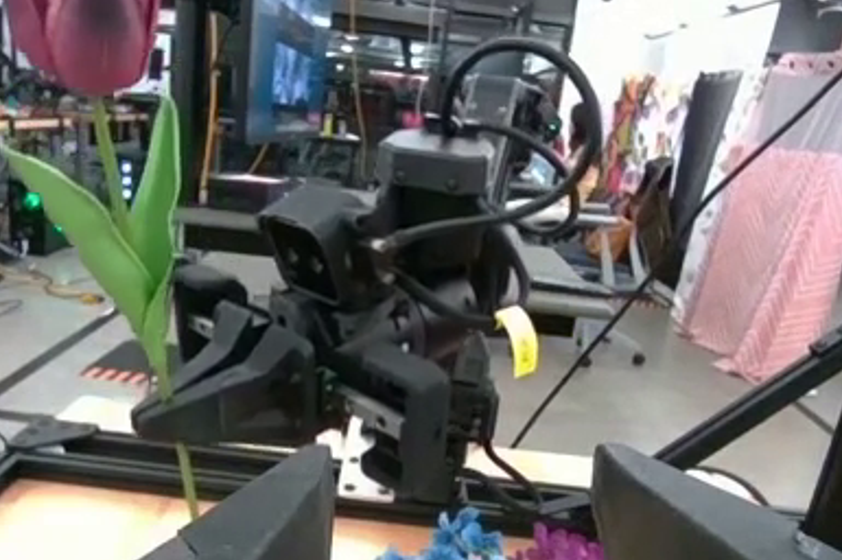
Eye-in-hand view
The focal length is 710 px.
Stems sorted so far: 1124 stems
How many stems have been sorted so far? 1124 stems
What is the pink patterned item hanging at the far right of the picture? A pink fabric or curtain
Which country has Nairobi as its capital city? Kenya
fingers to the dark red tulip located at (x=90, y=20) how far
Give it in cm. approx. 22.2 cm
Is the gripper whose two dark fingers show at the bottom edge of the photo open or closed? Open
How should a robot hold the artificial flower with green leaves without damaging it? Grip it gently by the stem, keeping clear of the petals and leaves.
